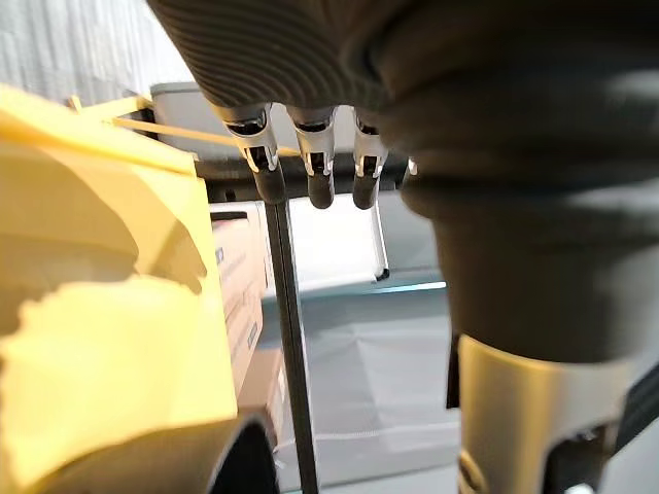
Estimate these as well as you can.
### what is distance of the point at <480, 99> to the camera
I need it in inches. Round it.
2 inches

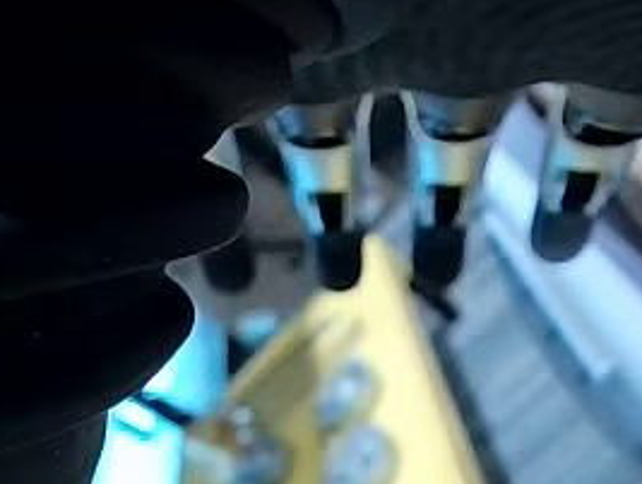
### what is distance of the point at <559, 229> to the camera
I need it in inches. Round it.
6 inches

